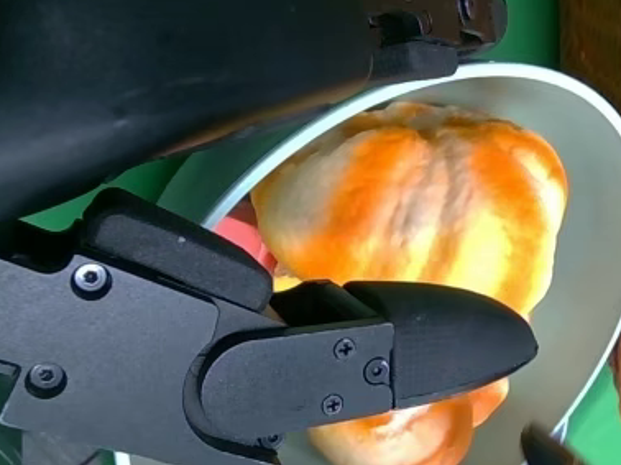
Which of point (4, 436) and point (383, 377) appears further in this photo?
point (4, 436)

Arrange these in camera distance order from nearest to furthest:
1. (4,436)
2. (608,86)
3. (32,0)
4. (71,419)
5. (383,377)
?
1. (32,0)
2. (71,419)
3. (383,377)
4. (608,86)
5. (4,436)

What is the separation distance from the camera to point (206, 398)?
113mm

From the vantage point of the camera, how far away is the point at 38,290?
9.7 cm

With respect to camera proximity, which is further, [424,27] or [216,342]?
[424,27]

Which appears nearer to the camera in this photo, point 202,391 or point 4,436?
point 202,391

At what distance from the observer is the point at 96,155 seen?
78 millimetres

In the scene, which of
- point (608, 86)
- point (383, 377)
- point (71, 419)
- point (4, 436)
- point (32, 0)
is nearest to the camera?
point (32, 0)

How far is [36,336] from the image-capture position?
0.10 meters

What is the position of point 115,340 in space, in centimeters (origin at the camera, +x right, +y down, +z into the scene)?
(-3.0, 1.7, 10.5)

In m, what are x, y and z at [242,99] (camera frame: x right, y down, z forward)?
(-0.009, -0.017, 0.088)

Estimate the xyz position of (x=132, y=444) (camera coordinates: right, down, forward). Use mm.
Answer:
(-30, 36, 110)

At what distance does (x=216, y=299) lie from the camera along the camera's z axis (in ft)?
0.37

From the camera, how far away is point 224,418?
0.12 meters

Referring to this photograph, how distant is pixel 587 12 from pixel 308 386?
0.21 metres

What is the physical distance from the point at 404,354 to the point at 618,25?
171 millimetres

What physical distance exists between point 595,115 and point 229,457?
0.522 feet

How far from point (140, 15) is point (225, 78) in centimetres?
1.3

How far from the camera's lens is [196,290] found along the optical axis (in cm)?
11.3

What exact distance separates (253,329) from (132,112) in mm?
51

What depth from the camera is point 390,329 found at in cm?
12.6

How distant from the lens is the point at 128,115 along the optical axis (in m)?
0.08
